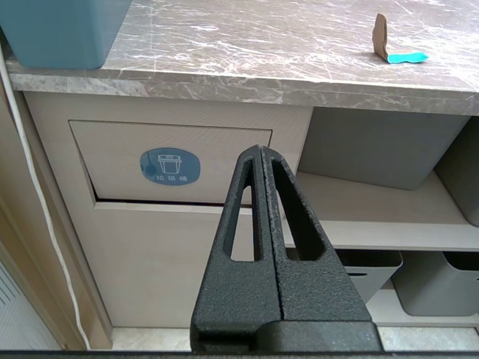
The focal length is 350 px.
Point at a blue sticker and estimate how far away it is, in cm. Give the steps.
Location: (169, 165)
Edge pixels: (141, 166), (200, 166)
Size in pixels = 200 - 141 = 59 px
True size ≈ 10.3 cm
Depth = focal length * true size / size in pixels = 350 * 10.3 / 59 = 61.1 cm
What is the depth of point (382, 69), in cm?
46.7
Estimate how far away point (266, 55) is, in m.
0.469
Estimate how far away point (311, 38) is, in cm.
52.6
